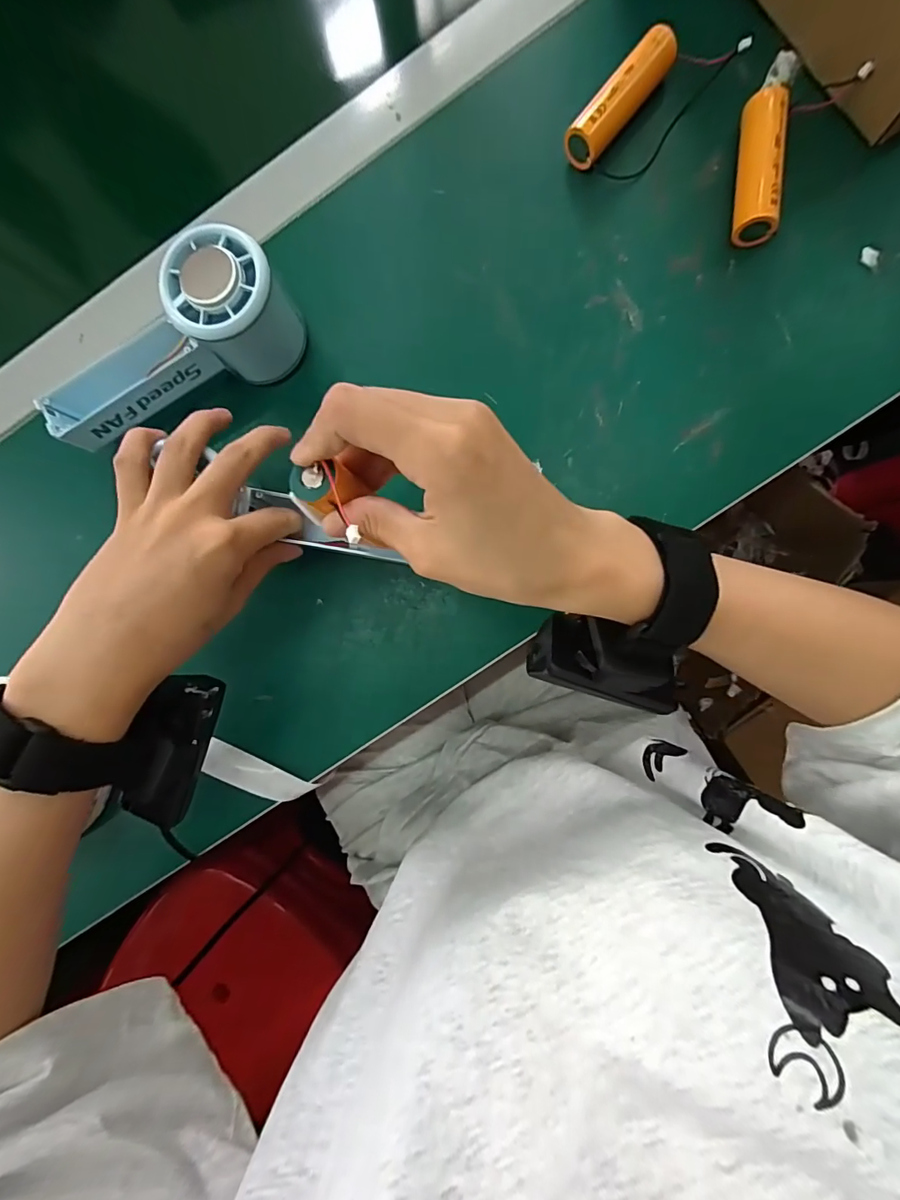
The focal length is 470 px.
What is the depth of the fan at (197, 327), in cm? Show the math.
Edges: (37, 406), (297, 308)
Real size ≈ 15.8 cm
Size in the image = sqrt((297 - 37)^2 + (406 - 308)^2) = 278 px
Distance from the camera = focal length * real size / size in the image = 470 * 15.8 / 278 = 26.7 cm
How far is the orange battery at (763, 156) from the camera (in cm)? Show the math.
Edges: (765, 86), (753, 247)
Real size ≈ 8.9 cm
Size in the image = sqrt((765 - 753)^2 + (247 - 86)^2) = 161 px
Distance from the camera = focal length * real size / size in the image = 470 * 8.9 / 161 = 26.0 cm
